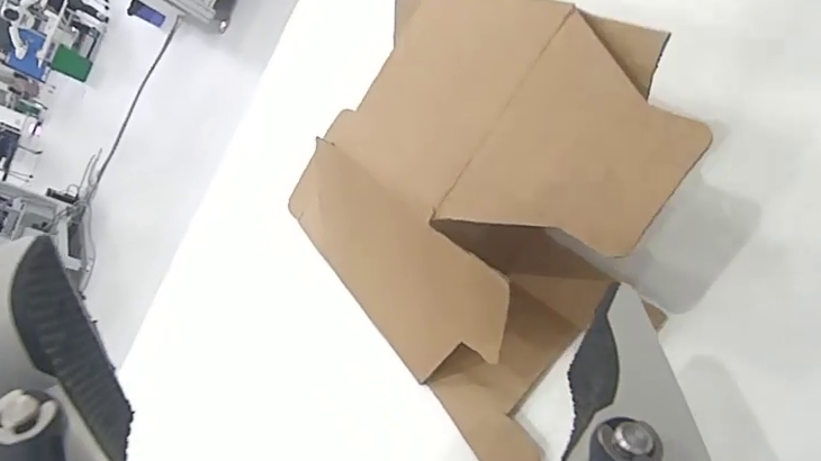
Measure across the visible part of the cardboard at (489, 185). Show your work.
Physical span ~ 14.3 cm
Edge pixels: (400, 356), (582, 12)
Span in the image = sqrt((582 - 400)**2 + (356 - 12)**2) = 389 px
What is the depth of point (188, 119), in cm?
273.2
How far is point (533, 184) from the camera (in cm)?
15.3
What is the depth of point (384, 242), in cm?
21.6
